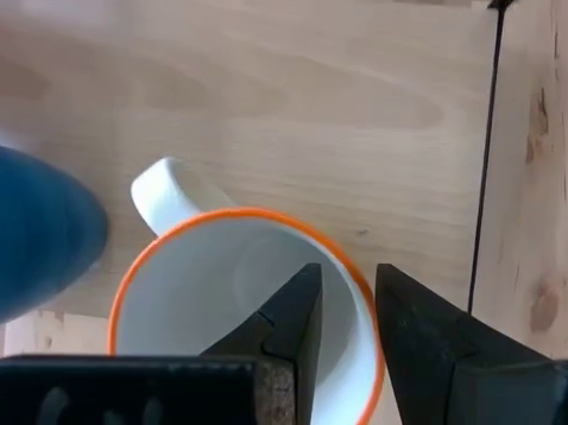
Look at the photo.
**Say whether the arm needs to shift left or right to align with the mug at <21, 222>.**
left

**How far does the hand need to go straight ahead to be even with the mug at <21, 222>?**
4.4 cm

